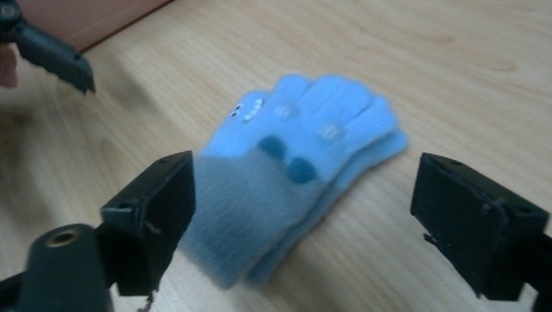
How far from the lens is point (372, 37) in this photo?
0.21 metres

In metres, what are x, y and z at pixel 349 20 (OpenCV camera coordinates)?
(0.059, -0.107, 0.223)

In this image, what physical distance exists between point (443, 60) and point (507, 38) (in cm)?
4.9

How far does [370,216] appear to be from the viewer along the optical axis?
14.3 cm

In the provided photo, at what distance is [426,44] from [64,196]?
25.8cm

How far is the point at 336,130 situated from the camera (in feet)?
0.48

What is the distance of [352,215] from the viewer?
5.68 inches

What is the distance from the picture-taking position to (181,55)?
22.4 cm

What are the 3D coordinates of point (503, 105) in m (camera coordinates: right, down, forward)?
(0.135, -0.030, 0.167)

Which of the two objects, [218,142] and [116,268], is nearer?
[116,268]

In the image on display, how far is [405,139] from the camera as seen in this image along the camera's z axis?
0.15 m

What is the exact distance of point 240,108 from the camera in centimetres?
16.8

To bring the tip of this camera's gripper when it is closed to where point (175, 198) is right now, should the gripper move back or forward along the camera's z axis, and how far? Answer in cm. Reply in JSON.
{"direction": "back", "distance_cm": 3.2}

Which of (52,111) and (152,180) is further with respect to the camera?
(52,111)

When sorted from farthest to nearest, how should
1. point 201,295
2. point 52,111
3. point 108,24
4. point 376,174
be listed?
1. point 108,24
2. point 52,111
3. point 376,174
4. point 201,295

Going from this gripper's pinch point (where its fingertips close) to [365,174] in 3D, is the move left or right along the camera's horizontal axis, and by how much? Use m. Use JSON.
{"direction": "right", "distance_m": 0.040}

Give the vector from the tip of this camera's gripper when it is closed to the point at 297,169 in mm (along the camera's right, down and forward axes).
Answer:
(2, 0, 24)

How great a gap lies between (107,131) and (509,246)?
0.704ft

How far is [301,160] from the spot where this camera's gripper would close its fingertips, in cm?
2.7

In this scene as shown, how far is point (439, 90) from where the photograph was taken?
0.18 m

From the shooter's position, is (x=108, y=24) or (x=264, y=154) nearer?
(x=264, y=154)

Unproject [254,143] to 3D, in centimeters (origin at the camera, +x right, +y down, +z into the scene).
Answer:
(-1.1, -0.6, 14.6)

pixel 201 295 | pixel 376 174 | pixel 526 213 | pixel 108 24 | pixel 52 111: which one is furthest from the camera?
pixel 108 24

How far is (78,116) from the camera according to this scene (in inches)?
8.00

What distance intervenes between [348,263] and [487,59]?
166 mm

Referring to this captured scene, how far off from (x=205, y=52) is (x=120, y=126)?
0.09 meters

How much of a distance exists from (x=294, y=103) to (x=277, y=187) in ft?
0.18
